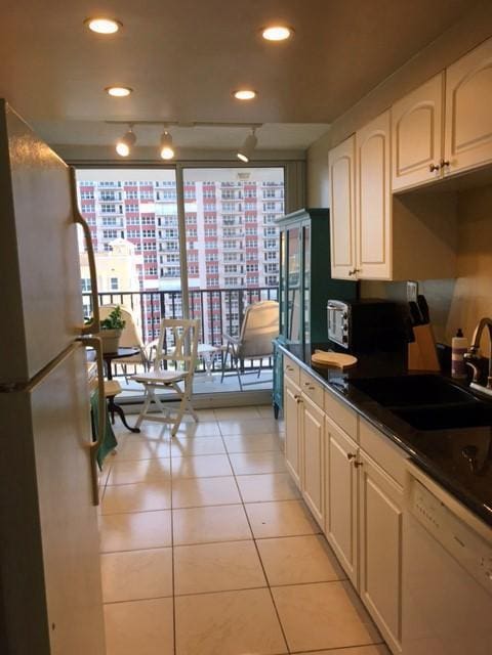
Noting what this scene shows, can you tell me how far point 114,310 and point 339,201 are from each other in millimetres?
2148

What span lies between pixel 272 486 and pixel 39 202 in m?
2.75

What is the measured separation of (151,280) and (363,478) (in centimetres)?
384

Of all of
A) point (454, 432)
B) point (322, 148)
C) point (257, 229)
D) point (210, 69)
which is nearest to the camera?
point (454, 432)

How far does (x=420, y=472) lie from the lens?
1516 mm

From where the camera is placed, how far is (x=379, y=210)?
2648 mm

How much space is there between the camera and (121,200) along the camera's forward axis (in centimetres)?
513

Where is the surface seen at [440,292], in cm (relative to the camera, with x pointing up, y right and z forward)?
(18, 100, 274)

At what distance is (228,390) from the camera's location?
17.4 ft

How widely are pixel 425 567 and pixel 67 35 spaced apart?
223cm

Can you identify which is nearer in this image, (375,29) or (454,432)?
(454,432)

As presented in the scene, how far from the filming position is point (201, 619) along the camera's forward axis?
2203mm

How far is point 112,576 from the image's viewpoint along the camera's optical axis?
2516 mm

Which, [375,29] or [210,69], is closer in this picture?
[375,29]

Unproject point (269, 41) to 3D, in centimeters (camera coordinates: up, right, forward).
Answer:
(115, 9, 212)

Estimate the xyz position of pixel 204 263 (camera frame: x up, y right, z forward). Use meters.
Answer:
(0.64, -0.42, 5.32)

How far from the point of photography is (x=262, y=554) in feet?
8.76

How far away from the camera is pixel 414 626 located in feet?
5.25

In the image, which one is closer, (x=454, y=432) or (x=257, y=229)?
(x=454, y=432)

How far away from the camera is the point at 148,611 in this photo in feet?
7.41

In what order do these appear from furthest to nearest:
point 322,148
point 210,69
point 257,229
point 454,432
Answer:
point 257,229 > point 322,148 > point 210,69 > point 454,432

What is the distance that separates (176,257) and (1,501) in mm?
4402

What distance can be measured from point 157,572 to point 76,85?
7.87ft
